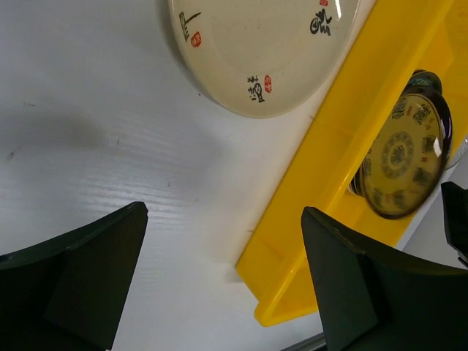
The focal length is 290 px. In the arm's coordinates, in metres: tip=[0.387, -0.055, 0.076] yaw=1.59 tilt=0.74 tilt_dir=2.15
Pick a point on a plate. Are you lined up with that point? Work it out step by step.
Plate: pixel (260, 55)
Going straight down, the gripper lands at: (167, 165)
Error right in the image: about 0.074 m
Error up in the image: about 0.064 m
Image right, in the arm's axes = (cos(yaw), sin(yaw)) = (cos(1.59), sin(1.59)) = (-0.019, 1.000)
Image up, in the arm's axes = (-sin(yaw), cos(yaw)) = (-1.000, -0.019)
Move = error right * image right + error up * image up = 0.074 * (-0.019, 1.000) + 0.064 * (-1.000, -0.019) = (-0.065, 0.073) m
Target = tip + move = (0.387, -0.055) + (-0.065, 0.073) = (0.322, 0.018) m
Distance to move = sqrt((-0.065)^2 + 0.073^2) = 0.098 m
Lined up (within 0.02 m)? 0.098 >= 0.02, so no
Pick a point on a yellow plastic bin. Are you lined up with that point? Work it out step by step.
Yellow plastic bin: pixel (406, 36)
Going straight down, the gripper lands at: (167, 165)
Error right in the image: about 0.177 m
Error up in the image: about 0.076 m
Image right, in the arm's axes = (cos(yaw), sin(yaw)) = (cos(1.59), sin(1.59)) = (-0.019, 1.000)
Image up, in the arm's axes = (-sin(yaw), cos(yaw)) = (-1.000, -0.019)
Move = error right * image right + error up * image up = 0.177 * (-0.019, 1.000) + 0.076 * (-1.000, -0.019) = (-0.079, 0.176) m
Target = tip + move = (0.387, -0.055) + (-0.079, 0.176) = (0.308, 0.121) m
Distance to move = sqrt((-0.079)^2 + 0.176^2) = 0.193 m
Lined up (within 0.02 m)? 0.193 >= 0.02, so no
